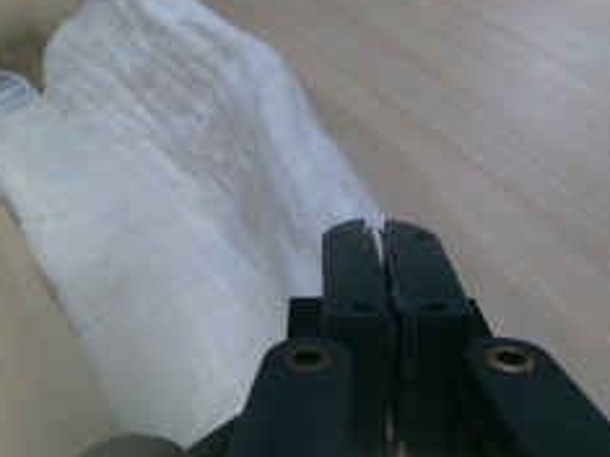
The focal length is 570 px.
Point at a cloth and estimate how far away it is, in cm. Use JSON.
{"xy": [172, 175], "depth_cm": 23.6}
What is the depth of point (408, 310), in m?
0.081
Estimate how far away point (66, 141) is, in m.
0.271
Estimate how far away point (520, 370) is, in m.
0.068
